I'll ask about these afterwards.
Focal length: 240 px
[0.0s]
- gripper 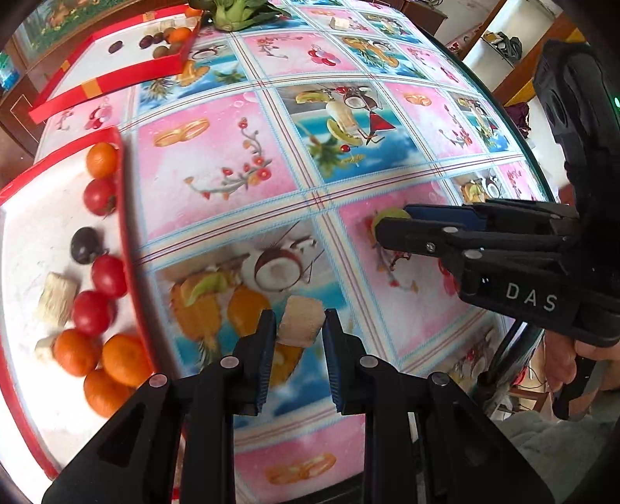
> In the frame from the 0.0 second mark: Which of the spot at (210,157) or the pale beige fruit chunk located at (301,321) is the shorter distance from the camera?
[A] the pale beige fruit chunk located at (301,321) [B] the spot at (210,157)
[A] the pale beige fruit chunk located at (301,321)
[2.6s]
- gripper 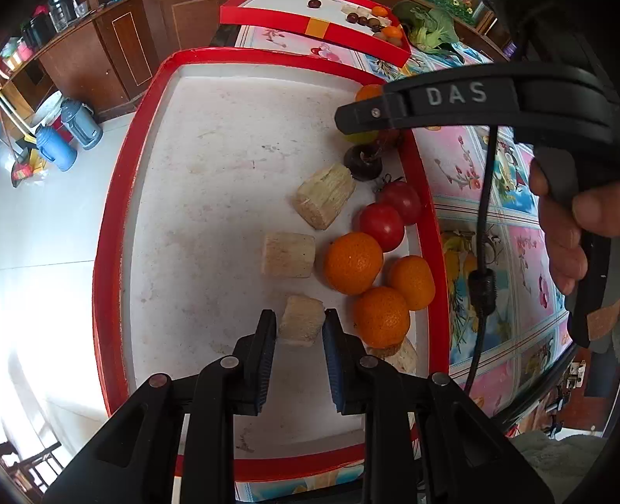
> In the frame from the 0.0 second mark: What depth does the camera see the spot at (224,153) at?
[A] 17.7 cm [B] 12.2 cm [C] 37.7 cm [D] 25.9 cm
[A] 17.7 cm
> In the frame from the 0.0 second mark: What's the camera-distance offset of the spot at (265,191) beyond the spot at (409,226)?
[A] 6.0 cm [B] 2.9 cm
[A] 6.0 cm
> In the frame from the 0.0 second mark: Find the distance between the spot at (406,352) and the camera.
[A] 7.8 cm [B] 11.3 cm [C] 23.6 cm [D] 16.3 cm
[D] 16.3 cm
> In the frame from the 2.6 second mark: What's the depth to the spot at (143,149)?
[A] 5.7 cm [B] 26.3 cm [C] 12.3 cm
[C] 12.3 cm
